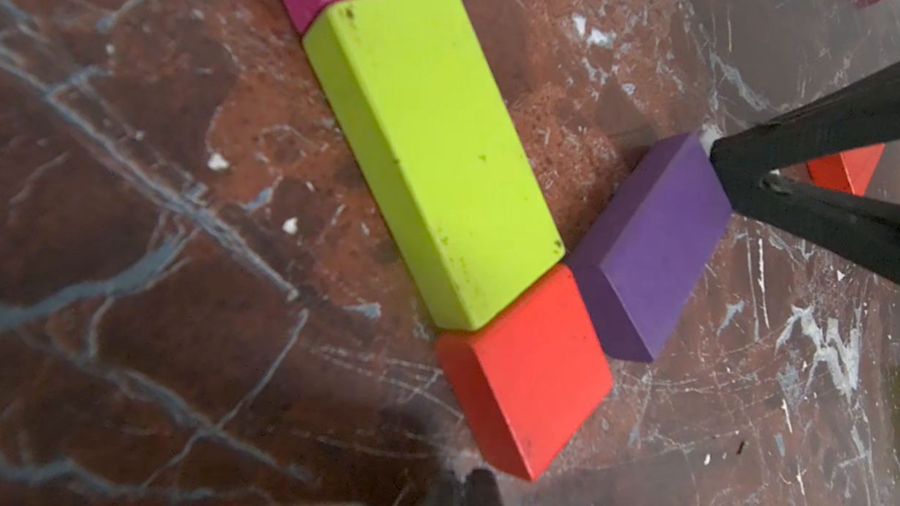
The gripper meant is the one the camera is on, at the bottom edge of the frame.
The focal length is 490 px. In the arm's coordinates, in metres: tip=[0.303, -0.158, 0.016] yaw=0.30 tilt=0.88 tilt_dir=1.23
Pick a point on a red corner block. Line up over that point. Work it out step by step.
Red corner block: at (528, 373)
Where the gripper would land: (446, 488)
Error right in the picture ≈ 0.008 m
Error up in the picture ≈ 0.022 m
Picture right, in the arm's axes = (cos(yaw), sin(yaw)) = (cos(0.30), sin(0.30)) = (0.955, 0.296)
Picture up, in the arm's axes = (-sin(yaw), cos(yaw)) = (-0.296, 0.955)
Move = error right · picture right + error up · picture up = 0.008 · (0.955, 0.296) + 0.022 · (-0.296, 0.955) = (0.001, 0.023) m
Goal = tip + move = (0.303, -0.158) + (0.001, 0.023) = (0.304, -0.135) m
Length of the move = √(0.001² + 0.023²) = 0.023 m
Lined up before moving (within 0.02 m)? 0.023 ≥ 0.02, so no
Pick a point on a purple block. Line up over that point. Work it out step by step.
Purple block: at (639, 258)
Where the gripper would land: (446, 488)
Error right in the picture ≈ 0.046 m
Error up in the picture ≈ 0.046 m
Picture right, in the arm's axes = (cos(yaw), sin(yaw)) = (cos(0.30), sin(0.30)) = (0.955, 0.296)
Picture up, in the arm's axes = (-sin(yaw), cos(yaw)) = (-0.296, 0.955)
Move = error right · picture right + error up · picture up = 0.046 · (0.955, 0.296) + 0.046 · (-0.296, 0.955) = (0.030, 0.058) m
Goal = tip + move = (0.303, -0.158) + (0.030, 0.058) = (0.333, -0.100) m
Length of the move = √(0.030² + 0.058²) = 0.065 m
Lined up before moving (within 0.02 m)? 0.065 ≥ 0.02, so no
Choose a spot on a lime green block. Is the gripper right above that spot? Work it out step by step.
Lime green block: at (392, 46)
Where the gripper would land: (446, 488)
Error right in the picture ≈ -0.024 m
Error up in the picture ≈ 0.077 m
Picture right, in the arm's axes = (cos(yaw), sin(yaw)) = (cos(0.30), sin(0.30)) = (0.955, 0.296)
Picture up, in the arm's axes = (-sin(yaw), cos(yaw)) = (-0.296, 0.955)
Move = error right · picture right + error up · picture up = -0.024 · (0.955, 0.296) + 0.077 · (-0.296, 0.955) = (-0.046, 0.066) m
Goal = tip + move = (0.303, -0.158) + (-0.046, 0.066) = (0.257, -0.092) m
Length of the move = √((-0.046)² + 0.066²) = 0.080 m
Lined up (within 0.02 m)? 0.080 ≥ 0.02, so no
